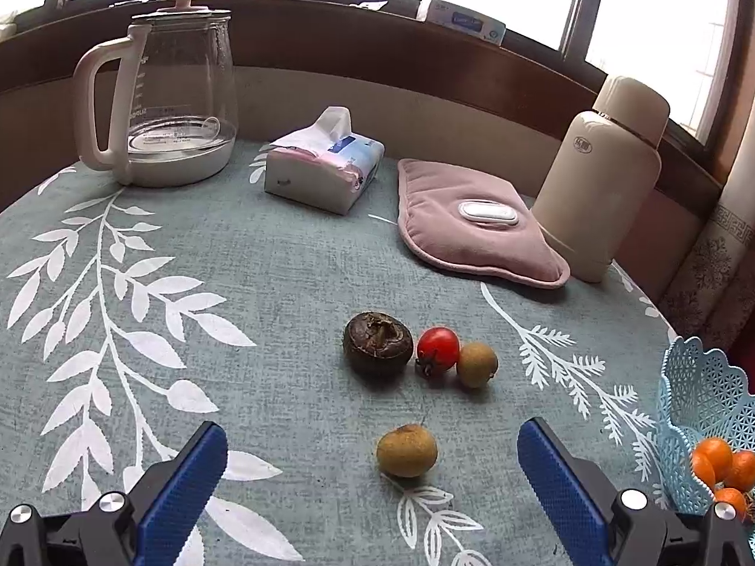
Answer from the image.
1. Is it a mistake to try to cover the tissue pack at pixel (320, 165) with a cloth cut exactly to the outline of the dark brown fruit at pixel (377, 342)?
yes
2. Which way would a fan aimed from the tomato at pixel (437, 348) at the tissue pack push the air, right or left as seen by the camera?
left
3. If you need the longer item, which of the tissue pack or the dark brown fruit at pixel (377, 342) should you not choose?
the dark brown fruit
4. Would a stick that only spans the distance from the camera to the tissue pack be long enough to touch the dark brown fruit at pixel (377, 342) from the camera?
yes
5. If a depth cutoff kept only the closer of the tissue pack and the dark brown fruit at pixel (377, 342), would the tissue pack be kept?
no
